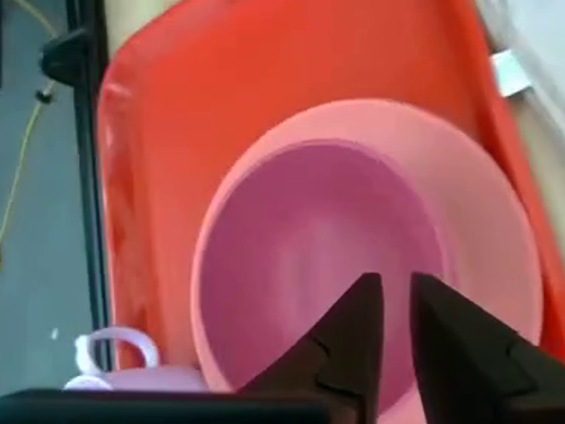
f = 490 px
Which has more distance from the camera: the surface at (35, 117) or the surface at (185, 372)?
the surface at (35, 117)
depth of the surface at (62, 291)
2.096m
Roughly how much farther back than the surface at (87, 349) is the surface at (51, 267)?
1.811m
The surface at (159, 20) vs the surface at (304, 105), which is nearer the lens?
the surface at (304, 105)
Please determine how far apart the surface at (35, 117) and the surface at (51, 267) are.
0.759m
What is the direct line distance between the surface at (185, 372) and the surface at (62, 291)?
1.923m
